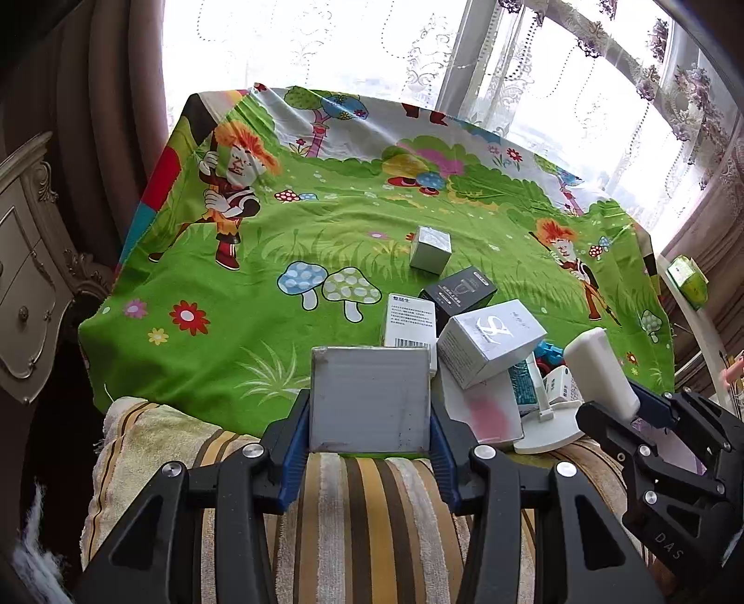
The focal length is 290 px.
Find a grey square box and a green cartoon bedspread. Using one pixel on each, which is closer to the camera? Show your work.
Grey square box: pixel (370, 403), depth ≈ 9.8 cm
Green cartoon bedspread: pixel (275, 250), depth ≈ 29.4 cm
Depths: 9.8 < 29.4
Answer: grey square box
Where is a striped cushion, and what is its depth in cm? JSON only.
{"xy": [368, 531], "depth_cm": 10.4}
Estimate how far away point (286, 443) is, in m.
0.084
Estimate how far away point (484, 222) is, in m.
0.449
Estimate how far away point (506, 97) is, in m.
0.458
